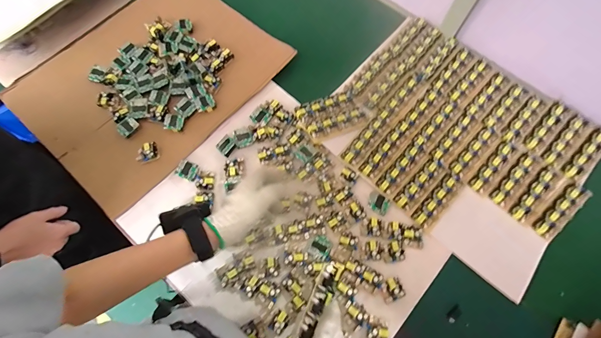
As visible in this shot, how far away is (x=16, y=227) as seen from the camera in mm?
457

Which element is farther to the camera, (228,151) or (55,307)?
(228,151)

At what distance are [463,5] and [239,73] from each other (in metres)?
0.500

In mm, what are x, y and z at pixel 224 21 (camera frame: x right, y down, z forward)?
(-186, -361, 751)

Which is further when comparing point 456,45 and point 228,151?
point 456,45

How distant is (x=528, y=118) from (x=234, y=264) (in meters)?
0.665

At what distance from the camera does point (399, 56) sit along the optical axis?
0.698m

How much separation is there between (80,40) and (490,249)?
3.144ft

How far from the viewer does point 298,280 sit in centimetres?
52.8

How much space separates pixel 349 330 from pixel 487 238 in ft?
1.002

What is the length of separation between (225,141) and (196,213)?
0.222 metres

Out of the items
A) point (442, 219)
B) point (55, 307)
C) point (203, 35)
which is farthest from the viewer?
point (203, 35)

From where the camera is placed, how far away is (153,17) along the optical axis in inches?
28.61

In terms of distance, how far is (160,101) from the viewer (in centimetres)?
64.3

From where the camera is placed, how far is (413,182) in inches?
23.01

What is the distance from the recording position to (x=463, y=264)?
552 mm

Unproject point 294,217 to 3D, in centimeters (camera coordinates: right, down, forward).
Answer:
(-1.2, 9.1, 57.1)

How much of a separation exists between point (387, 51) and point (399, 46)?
0.032m

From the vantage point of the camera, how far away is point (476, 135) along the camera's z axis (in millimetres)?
636

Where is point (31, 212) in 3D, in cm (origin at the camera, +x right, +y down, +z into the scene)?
(-42.4, 6.9, 48.3)

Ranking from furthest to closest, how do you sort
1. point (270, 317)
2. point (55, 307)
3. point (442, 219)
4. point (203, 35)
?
point (203, 35) → point (442, 219) → point (270, 317) → point (55, 307)

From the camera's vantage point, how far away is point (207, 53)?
687mm
